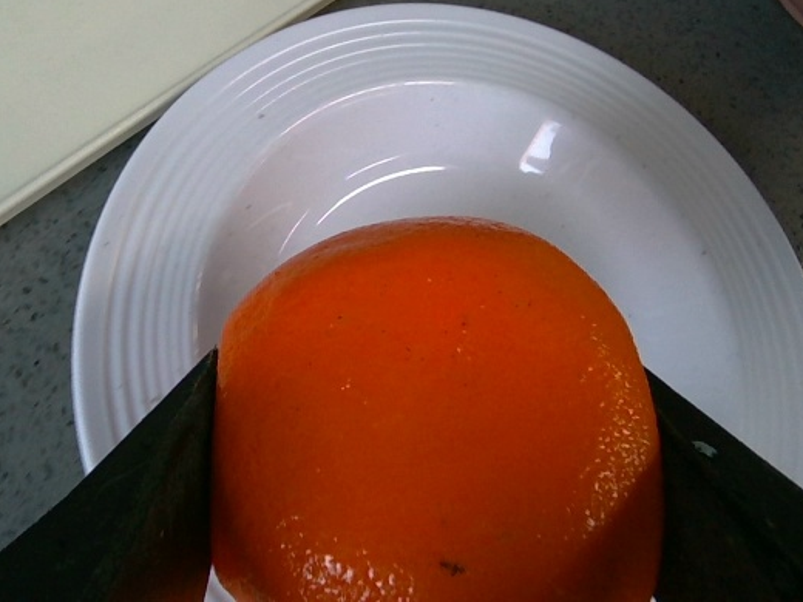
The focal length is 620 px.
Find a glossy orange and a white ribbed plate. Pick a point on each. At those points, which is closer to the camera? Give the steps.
Glossy orange: at (436, 425), depth ≈ 7.6 cm
White ribbed plate: at (371, 114), depth ≈ 20.1 cm
Depths: 7.6 < 20.1
Closer to the camera: glossy orange
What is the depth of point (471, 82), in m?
0.207
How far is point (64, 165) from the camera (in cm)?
19.7
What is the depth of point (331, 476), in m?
0.074
